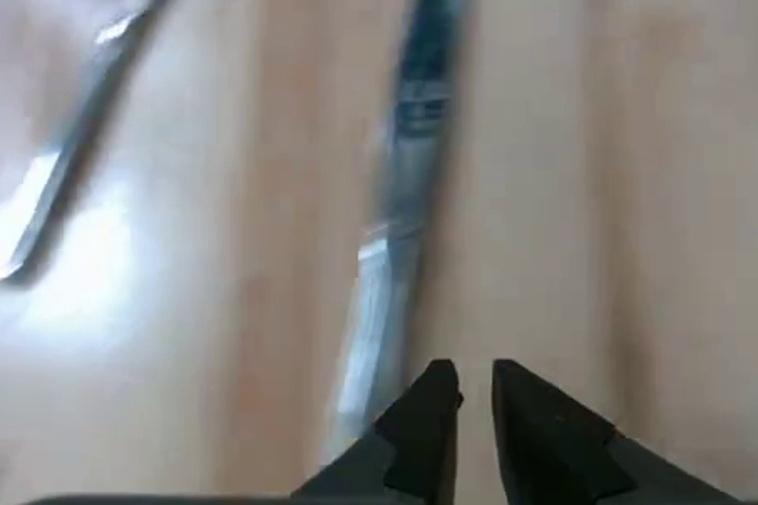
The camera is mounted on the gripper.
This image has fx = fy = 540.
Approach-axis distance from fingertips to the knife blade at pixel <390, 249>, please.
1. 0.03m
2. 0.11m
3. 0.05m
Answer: 3
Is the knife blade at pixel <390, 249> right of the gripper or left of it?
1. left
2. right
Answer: 1
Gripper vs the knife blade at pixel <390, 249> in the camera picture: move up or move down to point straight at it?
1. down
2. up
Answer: 2
